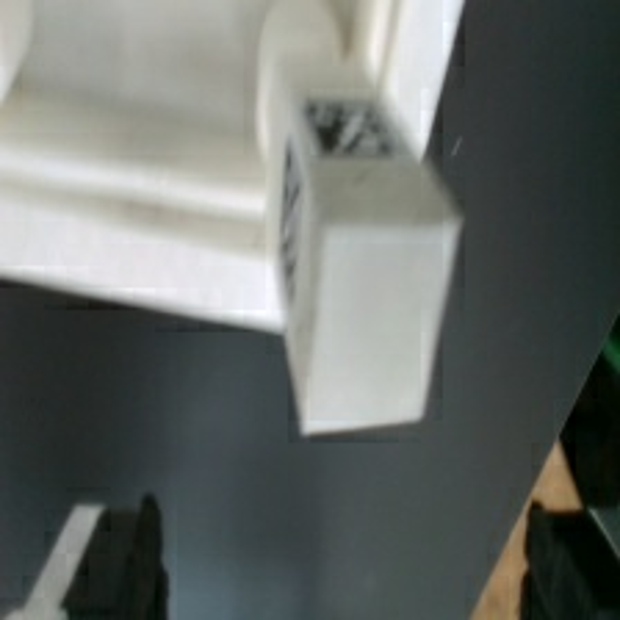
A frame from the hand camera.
Please identify which of the spot at (543,322) and the spot at (463,148) is nearest the camera. Answer: the spot at (463,148)
How much distance lies between the spot at (228,292) and the spot at (258,502), point to point? Roughly is fine. Answer: 14 centimetres
So how far away from us is the spot at (228,292) in this picture? Roughly is fine. Answer: 18 centimetres
is the spot at (258,502) further away than 20 centimetres from cam Answer: yes
For this image, determine the depth of the spot at (189,117). Roughly is fine. Answer: 18 centimetres
What distance is the spot at (195,546) from the camera at? Roughly is fine. Answer: 31 centimetres
The spot at (516,336) — depth? Roughly is fine. Answer: 25 centimetres
